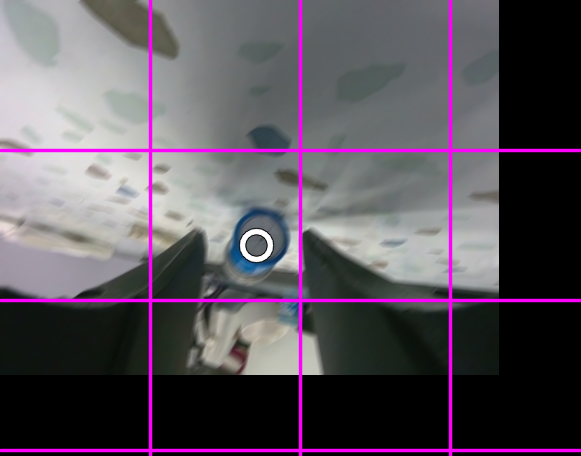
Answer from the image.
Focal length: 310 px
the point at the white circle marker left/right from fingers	right by 0.002 m
